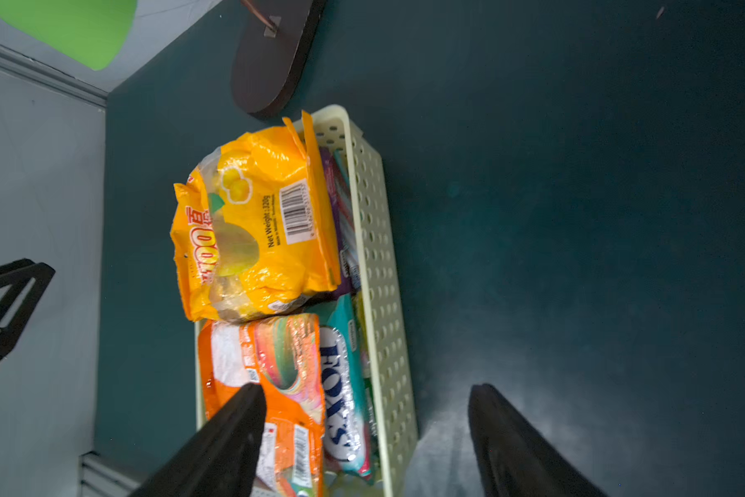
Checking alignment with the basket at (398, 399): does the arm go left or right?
Easy: right.
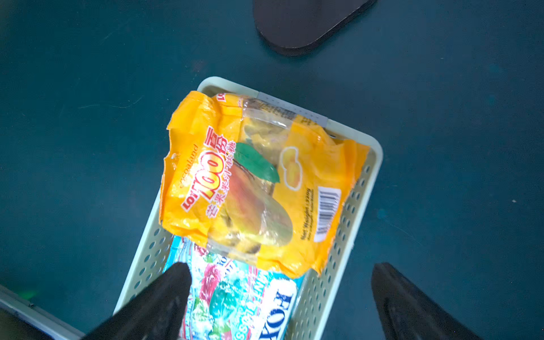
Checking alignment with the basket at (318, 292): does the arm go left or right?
Easy: right.
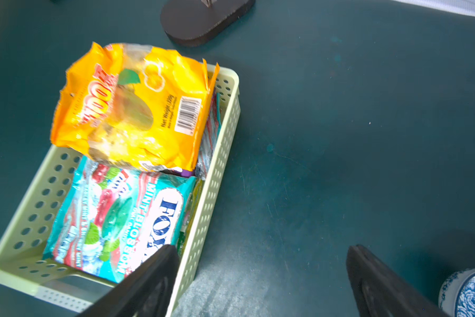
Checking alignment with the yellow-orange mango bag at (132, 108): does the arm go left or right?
Easy: left.
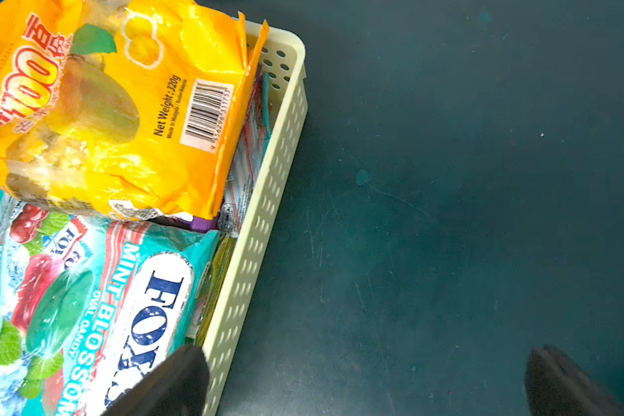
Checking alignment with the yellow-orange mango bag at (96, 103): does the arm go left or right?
Easy: left.
